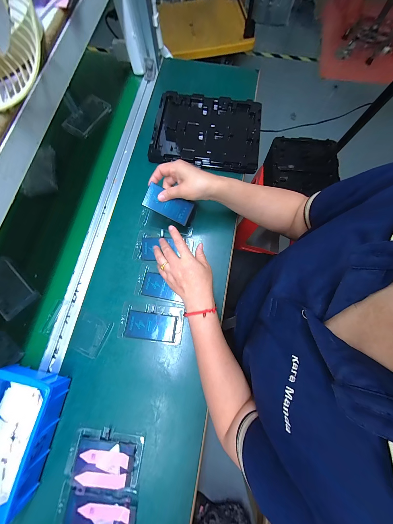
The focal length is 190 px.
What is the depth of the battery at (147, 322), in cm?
38.7
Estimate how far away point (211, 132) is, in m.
0.481
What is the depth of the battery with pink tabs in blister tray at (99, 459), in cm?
33.1
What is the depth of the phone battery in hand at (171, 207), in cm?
38.9
